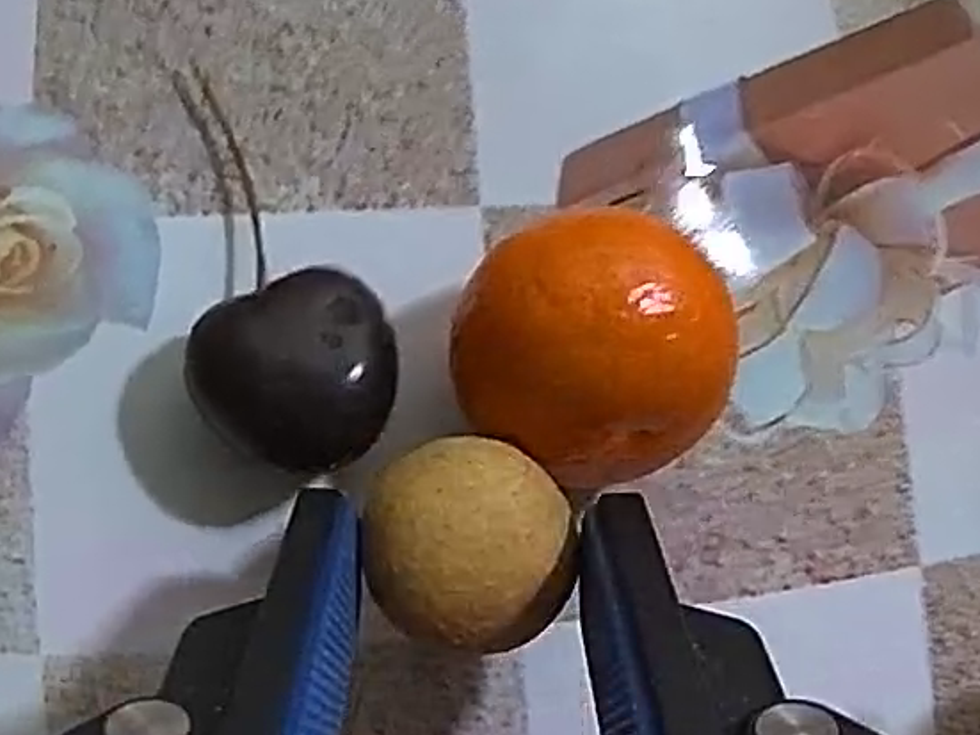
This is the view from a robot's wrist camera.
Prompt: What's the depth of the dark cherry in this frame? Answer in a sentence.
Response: I'd estimate 133mm.

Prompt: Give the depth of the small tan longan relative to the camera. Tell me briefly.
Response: Somewhere near 117mm.

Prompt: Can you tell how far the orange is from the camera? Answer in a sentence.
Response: The depth is 125mm.

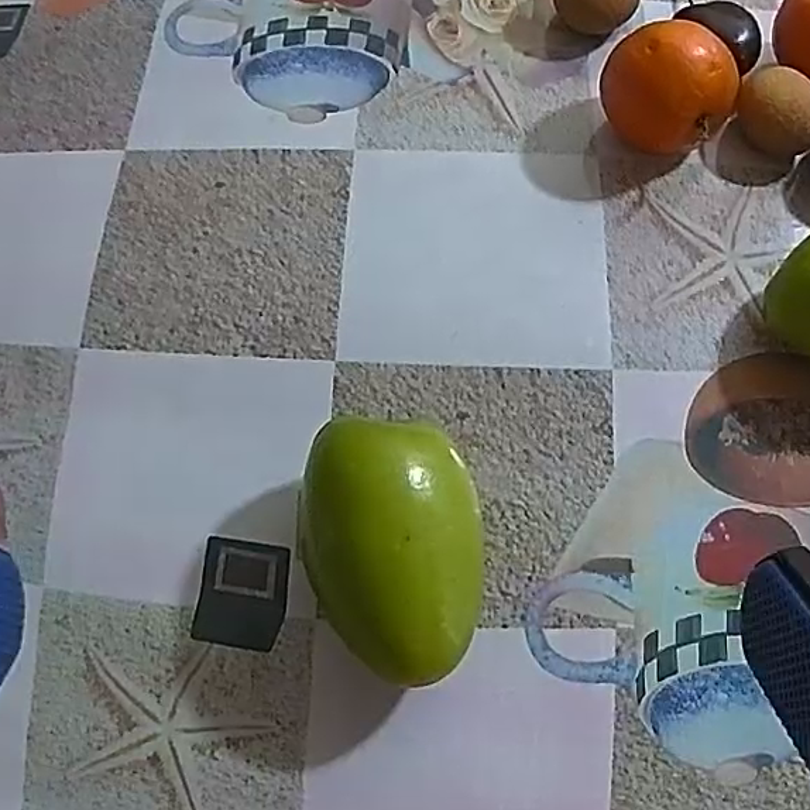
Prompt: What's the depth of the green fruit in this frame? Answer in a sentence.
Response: I'd estimate 159mm.

